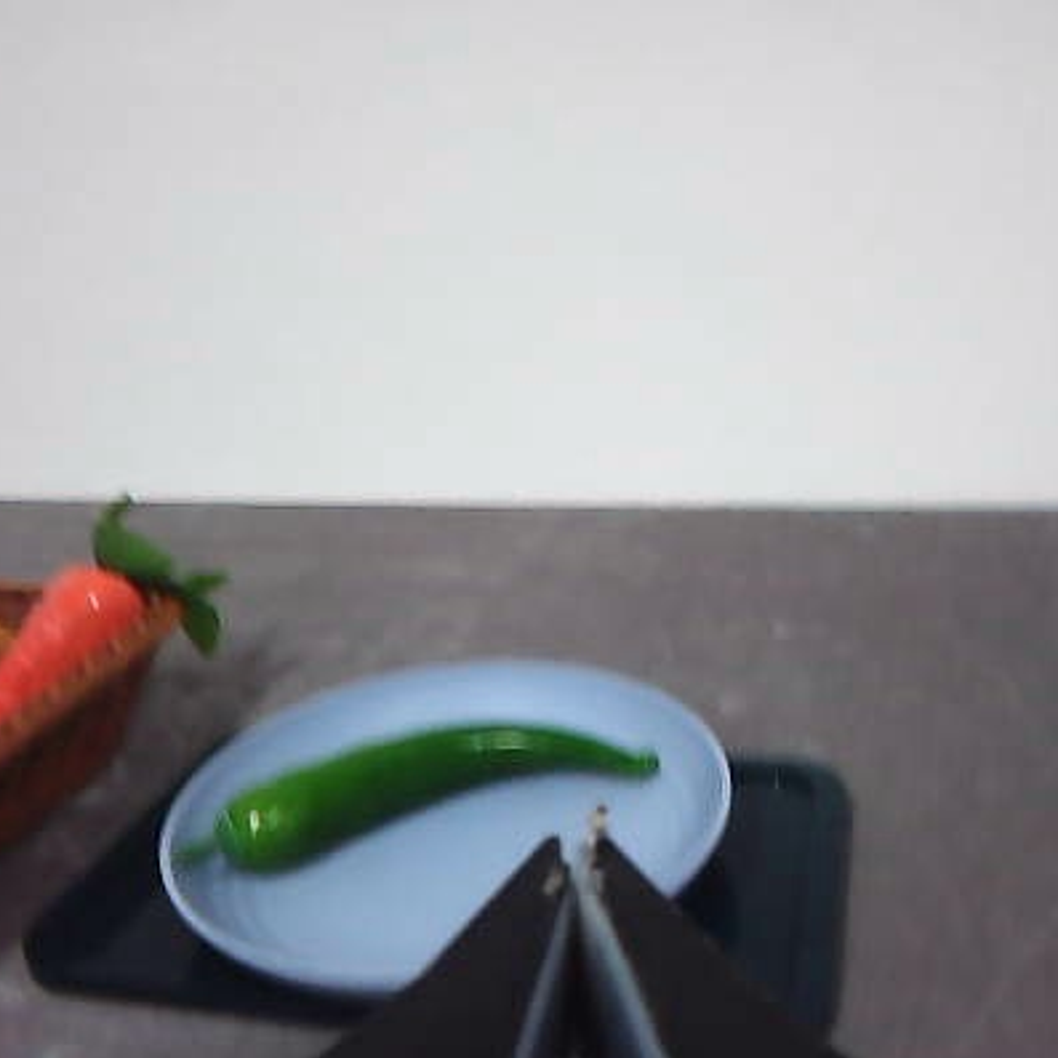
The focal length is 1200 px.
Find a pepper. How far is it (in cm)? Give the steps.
Location: (425, 779)
Edges: (184, 843), (595, 738)
Apparent span = √((595 − 184)² + (843 − 738)²) = 424 px
Physical span ≈ 15.5 cm
Distance from the camera = focal length × physical span ÷ apparent span = 1200 × 15.5 ÷ 424 = 43.9 cm
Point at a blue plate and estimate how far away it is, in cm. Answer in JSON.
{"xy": [371, 920], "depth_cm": 40.6}
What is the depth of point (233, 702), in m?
0.56
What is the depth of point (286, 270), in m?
0.74
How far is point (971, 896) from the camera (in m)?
0.40
